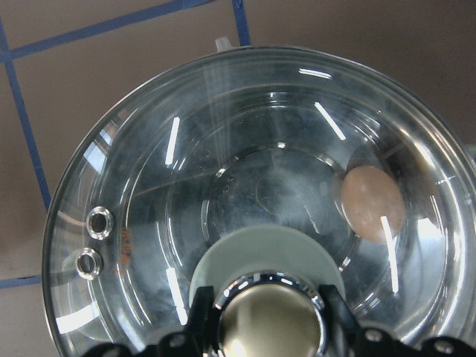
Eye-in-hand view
compared to the egg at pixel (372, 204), the lid is more to the left in this shot.
Considering only the image's vertical axis, the way the egg lies from the lid is down.
